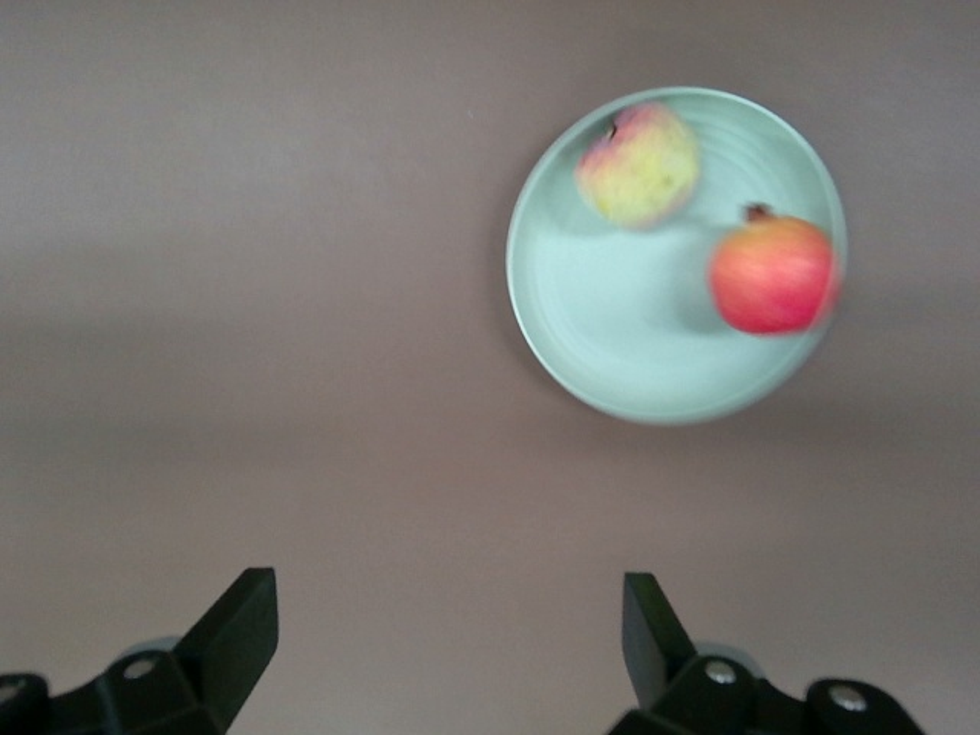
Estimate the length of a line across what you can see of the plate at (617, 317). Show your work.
True size ≈ 22.9 cm
Edge pixels: (676, 88), (676, 423)
Apparent size = 423 − 88 = 335 px
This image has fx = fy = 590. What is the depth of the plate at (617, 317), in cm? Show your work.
Distance from the camera = focal length × true size / apparent size = 590 × 22.9 / 335 = 40.3 cm
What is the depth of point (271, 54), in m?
0.410
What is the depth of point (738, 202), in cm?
40.2
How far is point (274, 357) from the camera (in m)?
0.465
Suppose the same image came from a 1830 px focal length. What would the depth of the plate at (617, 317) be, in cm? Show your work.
Distance from the camera = focal length × true size / apparent size = 1830 × 22.9 / 335 = 125.1 cm
